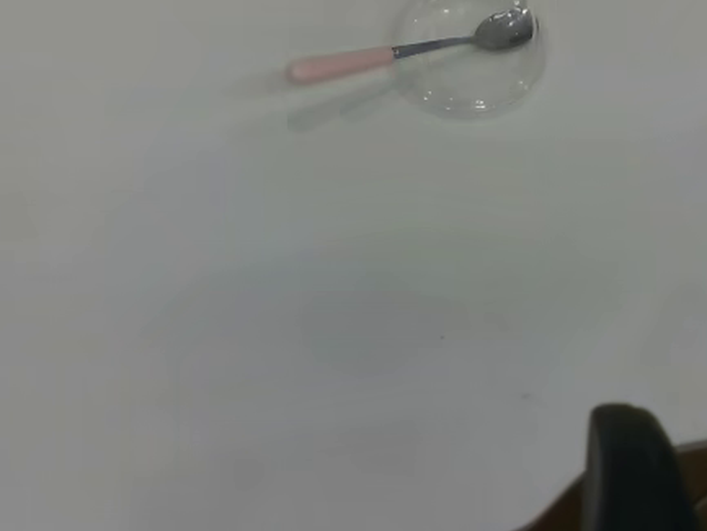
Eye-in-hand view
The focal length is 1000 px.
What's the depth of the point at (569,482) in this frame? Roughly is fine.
The estimated depth of the point at (569,482) from the camera is 18 inches.
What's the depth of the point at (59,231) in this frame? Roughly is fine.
The estimated depth of the point at (59,231) from the camera is 21 inches.
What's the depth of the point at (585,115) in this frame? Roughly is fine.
The estimated depth of the point at (585,115) from the camera is 21 inches.
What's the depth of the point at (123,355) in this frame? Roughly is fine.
The estimated depth of the point at (123,355) from the camera is 19 inches.
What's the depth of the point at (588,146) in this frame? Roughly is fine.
The estimated depth of the point at (588,146) from the camera is 20 inches.
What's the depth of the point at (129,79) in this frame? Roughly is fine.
The estimated depth of the point at (129,79) from the camera is 22 inches.
